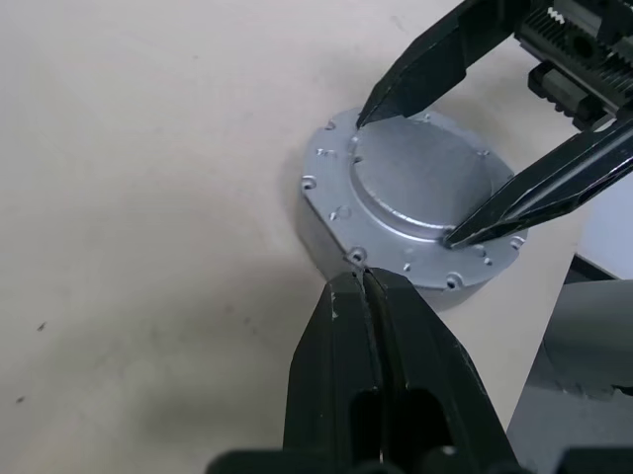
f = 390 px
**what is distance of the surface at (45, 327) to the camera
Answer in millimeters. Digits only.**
122

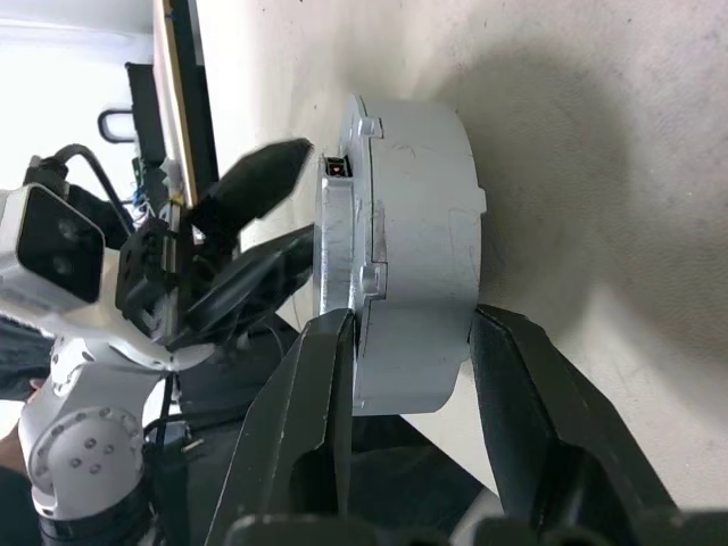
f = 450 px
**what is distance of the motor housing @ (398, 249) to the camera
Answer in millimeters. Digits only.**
89

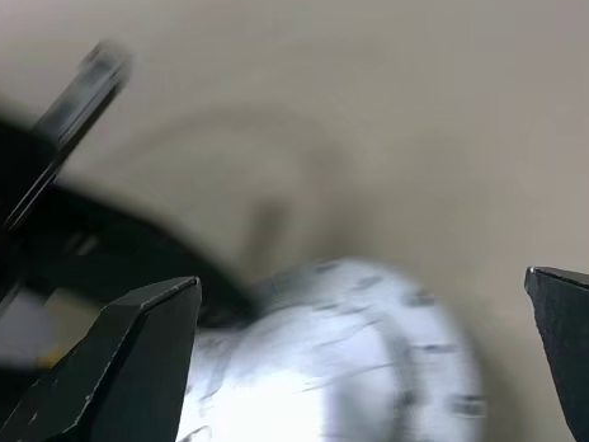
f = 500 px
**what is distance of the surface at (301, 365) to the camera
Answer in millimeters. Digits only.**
142

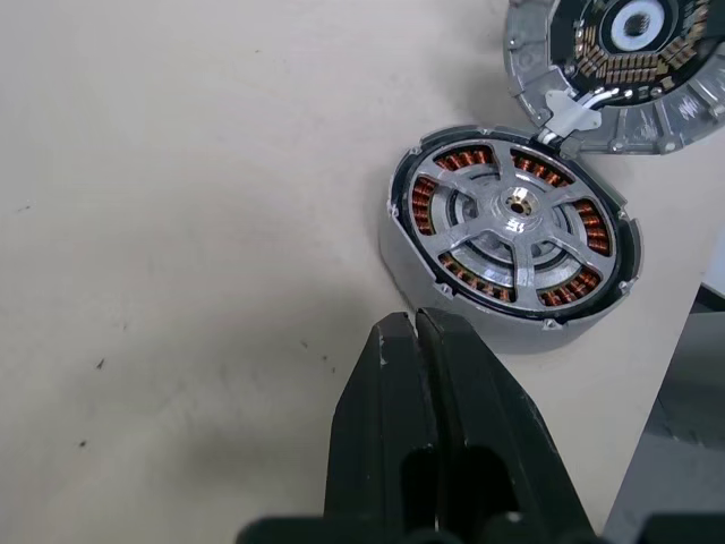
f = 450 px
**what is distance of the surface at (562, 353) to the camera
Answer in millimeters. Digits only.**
144

